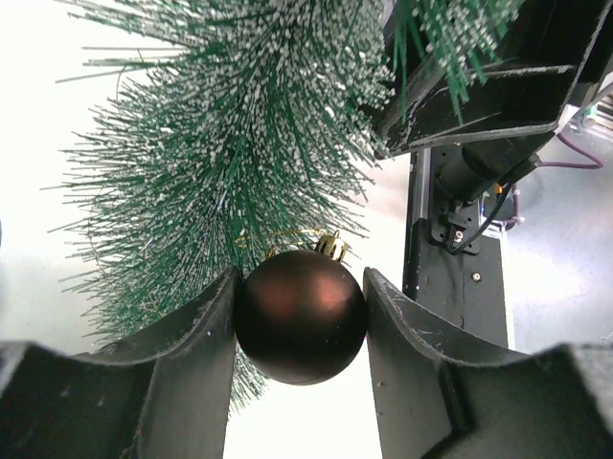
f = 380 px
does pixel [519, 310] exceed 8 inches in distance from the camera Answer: yes
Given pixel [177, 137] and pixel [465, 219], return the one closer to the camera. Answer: pixel [177, 137]
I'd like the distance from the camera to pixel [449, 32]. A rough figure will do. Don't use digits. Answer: three inches
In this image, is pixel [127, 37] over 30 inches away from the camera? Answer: no
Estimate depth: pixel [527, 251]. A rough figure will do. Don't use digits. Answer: twenty inches
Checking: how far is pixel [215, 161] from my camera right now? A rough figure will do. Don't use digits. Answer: five inches
